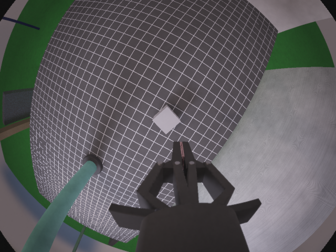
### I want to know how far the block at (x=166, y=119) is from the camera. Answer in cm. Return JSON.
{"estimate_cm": 32.7}

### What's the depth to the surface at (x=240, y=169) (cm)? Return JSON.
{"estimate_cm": 57.0}

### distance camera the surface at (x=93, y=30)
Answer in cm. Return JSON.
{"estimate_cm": 28.4}

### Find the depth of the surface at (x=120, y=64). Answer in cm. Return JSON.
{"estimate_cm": 33.0}

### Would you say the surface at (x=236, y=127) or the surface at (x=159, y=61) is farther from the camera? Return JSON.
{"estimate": "surface at (x=236, y=127)"}

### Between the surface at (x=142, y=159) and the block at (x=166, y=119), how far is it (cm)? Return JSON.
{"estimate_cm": 18.4}

